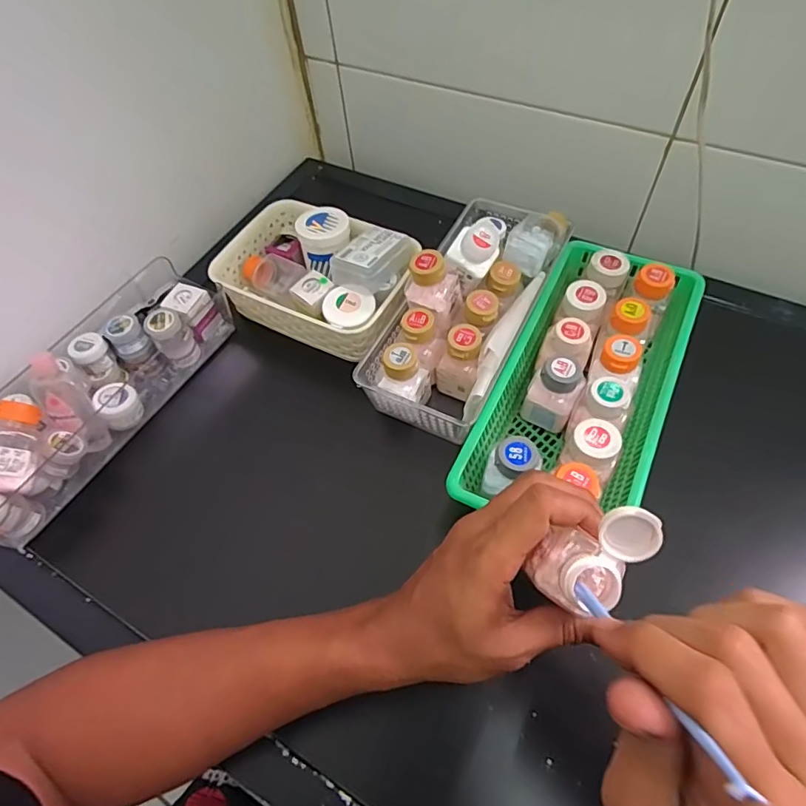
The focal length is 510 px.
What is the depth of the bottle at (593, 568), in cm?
26.6
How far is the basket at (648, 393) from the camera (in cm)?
43.9
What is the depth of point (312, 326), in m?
0.494
